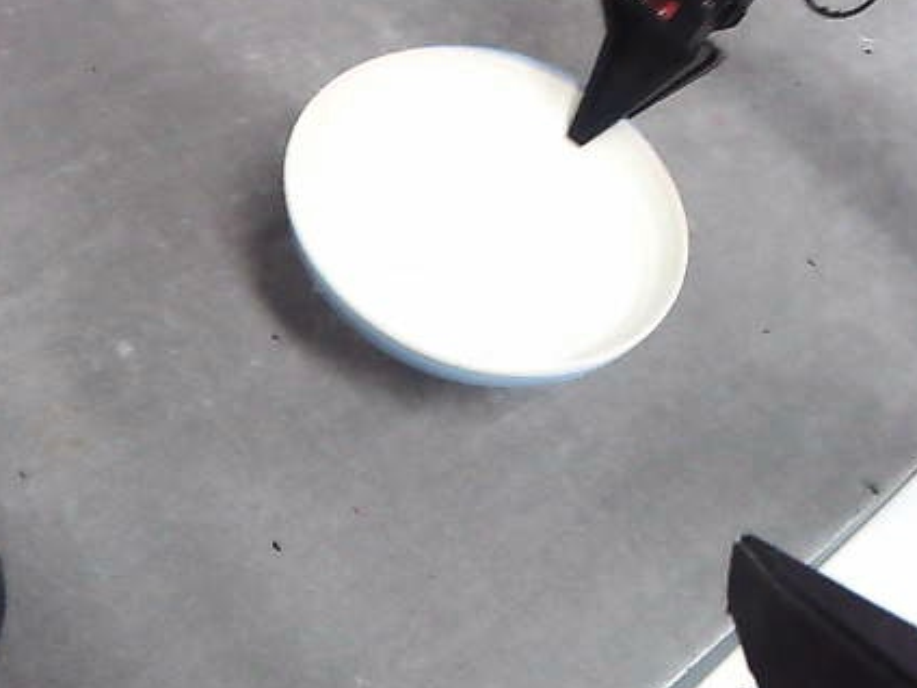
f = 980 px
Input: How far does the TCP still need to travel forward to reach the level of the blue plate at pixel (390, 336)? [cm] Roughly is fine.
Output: 34 centimetres or so.
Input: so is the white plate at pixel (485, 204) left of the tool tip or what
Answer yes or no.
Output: no
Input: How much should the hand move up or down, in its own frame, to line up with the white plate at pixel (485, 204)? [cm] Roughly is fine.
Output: It's 5 centimetres down in the gripper's frame.
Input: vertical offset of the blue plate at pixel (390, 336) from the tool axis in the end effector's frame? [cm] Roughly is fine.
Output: Go 10 centimetres down.
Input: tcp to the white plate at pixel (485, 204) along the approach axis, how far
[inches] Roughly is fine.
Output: About 17 inches, forward only.
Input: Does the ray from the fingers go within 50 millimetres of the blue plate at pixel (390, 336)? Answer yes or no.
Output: no
